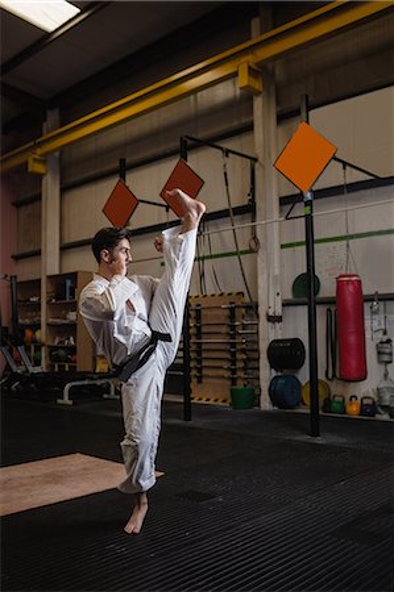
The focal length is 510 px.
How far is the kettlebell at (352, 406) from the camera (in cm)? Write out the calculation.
Endpoints: (353, 394), (353, 416)
Actual size ≈ 21.5 cm
Size in pixels = 416 - 394 = 22 px
Distance = focal length · actual size / size in pixels = 510 · 21.5 / 22 = 498.4 cm
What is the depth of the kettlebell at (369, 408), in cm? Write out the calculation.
Endpoints: (368, 396), (368, 417)
Actual size ≈ 20.8 cm
Size in pixels = 417 - 396 = 21 px
Distance = focal length · actual size / size in pixels = 510 · 20.8 / 21 = 505.1 cm
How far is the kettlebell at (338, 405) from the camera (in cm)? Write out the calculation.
Endpoints: (337, 394), (337, 414)
Actual size ≈ 19.6 cm
Size in pixels = 414 - 394 = 20 px
Distance = focal length · actual size / size in pixels = 510 · 19.6 / 20 = 499.8 cm
